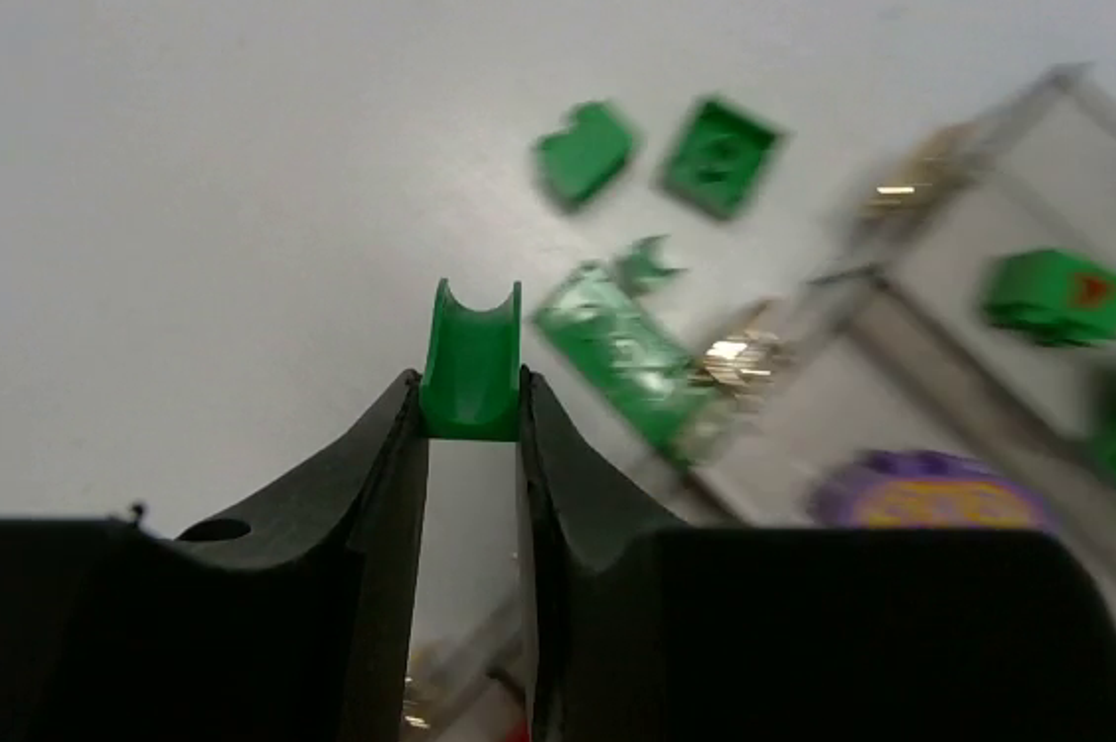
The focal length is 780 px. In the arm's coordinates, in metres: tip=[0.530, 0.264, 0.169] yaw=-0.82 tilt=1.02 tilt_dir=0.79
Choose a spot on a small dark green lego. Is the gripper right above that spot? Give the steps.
Small dark green lego: pixel (1055, 296)
Going straight down, the gripper lands at: (473, 389)
Error right in the image: about 0.173 m
Error up in the image: about 0.031 m
Image right, in the arm's axes = (cos(yaw), sin(yaw)) = (cos(-0.82), sin(-0.82)) = (0.682, -0.731)
Image up, in the arm's axes = (-sin(yaw), cos(yaw)) = (0.731, 0.682)
Move = error right * image right + error up * image up = 0.173 * (0.682, -0.731) + 0.031 * (0.731, 0.682) = (0.141, -0.105) m
New position = tip + move = (0.530, 0.264) + (0.141, -0.105) = (0.671, 0.159) m
Distance to move = sqrt(0.141^2 + (-0.105)^2) = 0.176 m
Lined up (within 0.02 m)? 0.176 >= 0.02, so no
